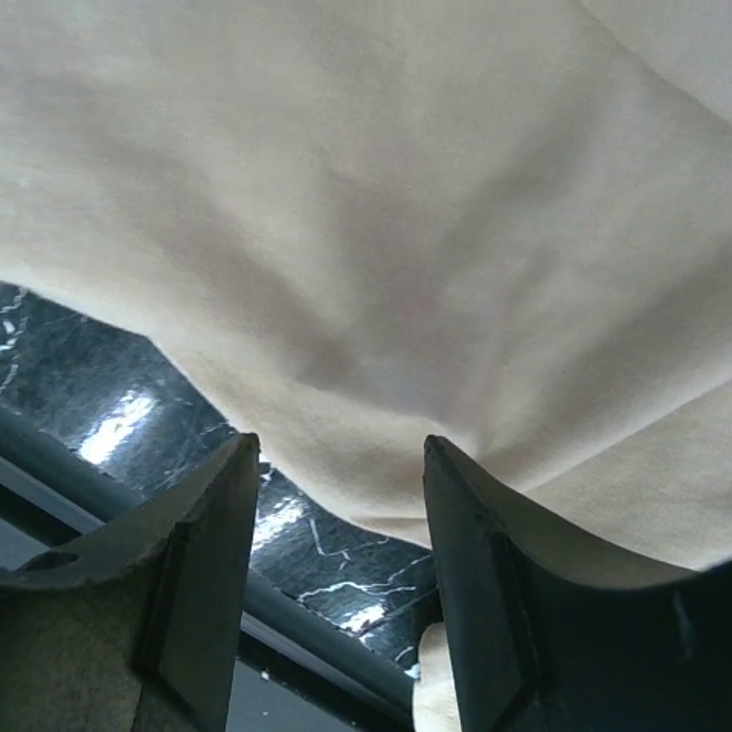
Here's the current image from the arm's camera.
How far is the tan cloth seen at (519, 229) in front of your fingers, counting only the direction they point? Use m.
approximately 0.035 meters

What is the lateral distance, with direction, from the gripper tips to the tan cloth? Use m.
0.043 meters to the right

